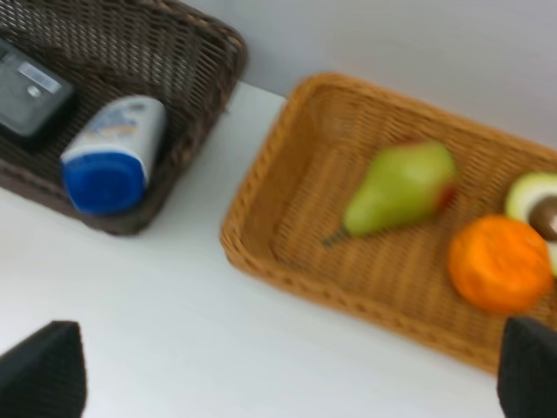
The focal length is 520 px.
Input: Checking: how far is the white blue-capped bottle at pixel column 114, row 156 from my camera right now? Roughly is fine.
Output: 13 inches
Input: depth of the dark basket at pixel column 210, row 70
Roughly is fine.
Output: 17 inches
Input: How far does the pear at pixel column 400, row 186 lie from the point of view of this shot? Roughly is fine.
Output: 15 inches
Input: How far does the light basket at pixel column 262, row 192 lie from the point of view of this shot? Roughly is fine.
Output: 16 inches
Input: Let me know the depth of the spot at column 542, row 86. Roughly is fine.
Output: 15 inches
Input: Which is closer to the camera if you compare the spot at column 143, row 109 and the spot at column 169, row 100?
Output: the spot at column 143, row 109
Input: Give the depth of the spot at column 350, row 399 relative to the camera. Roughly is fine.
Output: 16 inches
